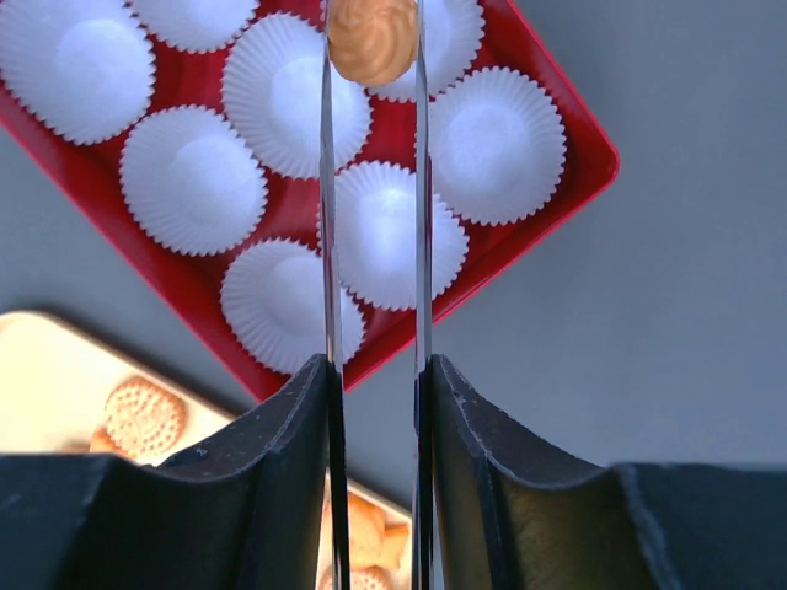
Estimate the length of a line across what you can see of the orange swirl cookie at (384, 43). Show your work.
Physical span: about 2.6 cm
Opposite edges: (330, 43), (417, 43)
Span in pixels = 417 - 330 = 87 px
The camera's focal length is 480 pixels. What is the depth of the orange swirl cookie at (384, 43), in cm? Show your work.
Depth = focal length * physical span / span in pixels = 480 * 2.6 / 87 = 14.3 cm
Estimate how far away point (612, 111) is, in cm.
25.5
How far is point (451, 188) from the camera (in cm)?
23.9
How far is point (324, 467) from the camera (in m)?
0.110
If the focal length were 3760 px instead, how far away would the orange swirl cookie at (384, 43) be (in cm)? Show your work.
Depth = focal length * physical span / span in pixels = 3760 * 2.6 / 87 = 112.4 cm
